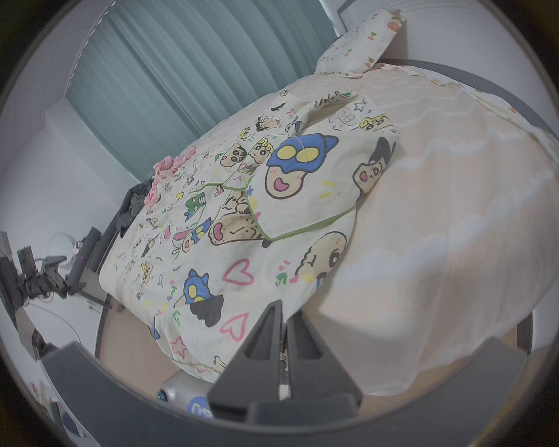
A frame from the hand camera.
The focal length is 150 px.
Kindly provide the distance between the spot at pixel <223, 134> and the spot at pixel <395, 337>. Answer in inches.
Approximately 30.1 inches.
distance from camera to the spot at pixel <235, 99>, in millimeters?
Maybe 1199 millimeters.
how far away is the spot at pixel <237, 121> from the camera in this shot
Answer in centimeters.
Its depth is about 65.9 centimeters.
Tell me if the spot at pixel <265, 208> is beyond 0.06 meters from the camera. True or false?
True.
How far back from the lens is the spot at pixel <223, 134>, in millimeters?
That's 586 millimeters.
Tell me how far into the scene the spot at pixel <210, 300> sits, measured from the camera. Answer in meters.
I'd estimate 0.100 meters.
